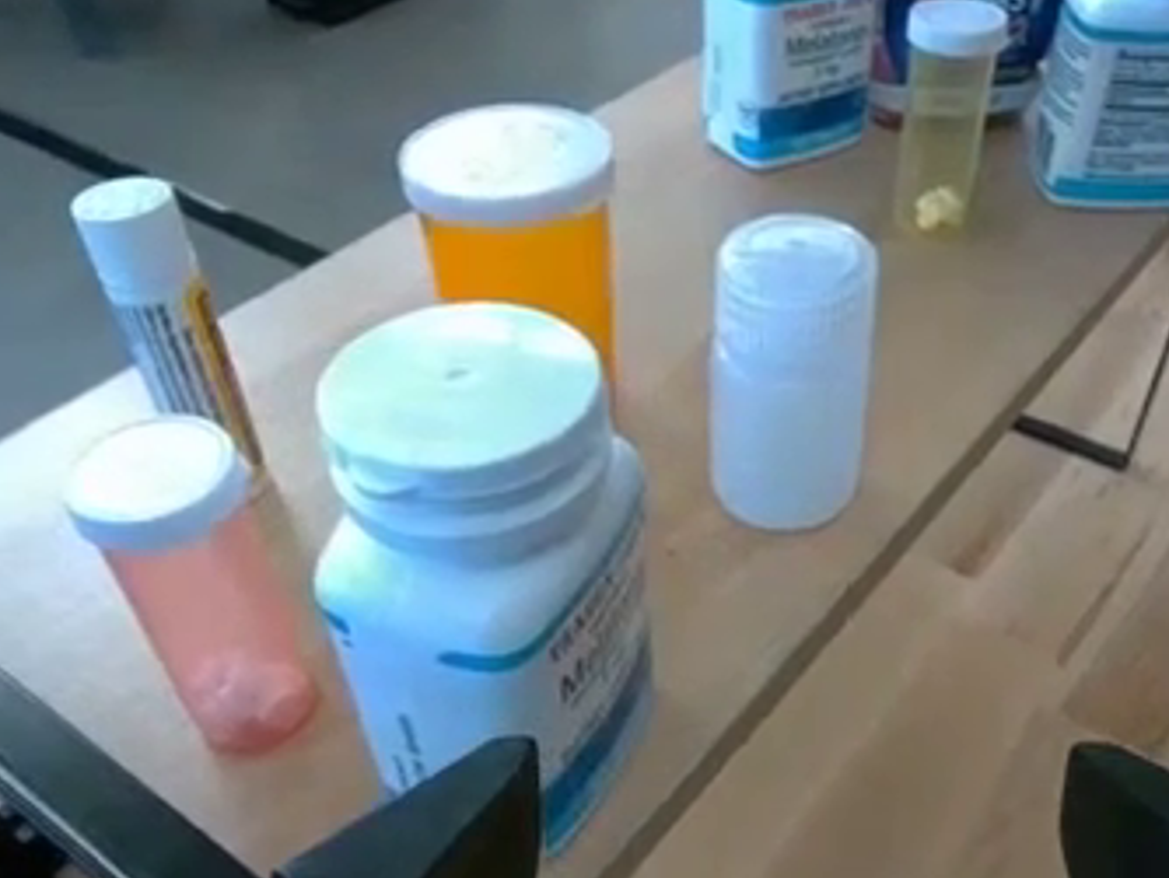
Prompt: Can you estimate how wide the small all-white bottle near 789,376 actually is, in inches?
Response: 1.3 in

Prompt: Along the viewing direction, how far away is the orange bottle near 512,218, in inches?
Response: 9.2 in

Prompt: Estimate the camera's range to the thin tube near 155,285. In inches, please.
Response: 8.6 in

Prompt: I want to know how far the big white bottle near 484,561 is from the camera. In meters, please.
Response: 0.154 m

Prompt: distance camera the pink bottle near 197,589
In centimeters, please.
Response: 18.4 cm

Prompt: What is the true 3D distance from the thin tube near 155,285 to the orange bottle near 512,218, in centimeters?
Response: 7.1 cm

